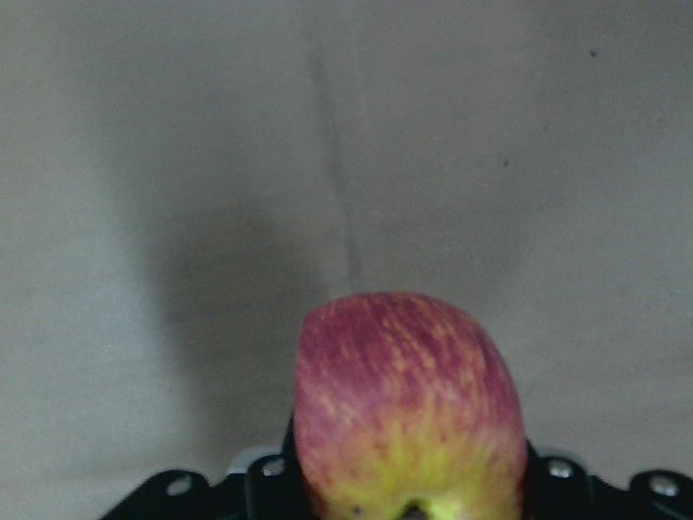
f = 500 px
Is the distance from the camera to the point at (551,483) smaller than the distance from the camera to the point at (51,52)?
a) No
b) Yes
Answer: b
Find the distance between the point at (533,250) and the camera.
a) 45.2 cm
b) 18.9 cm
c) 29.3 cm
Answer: b
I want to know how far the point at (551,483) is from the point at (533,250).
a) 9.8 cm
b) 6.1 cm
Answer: a
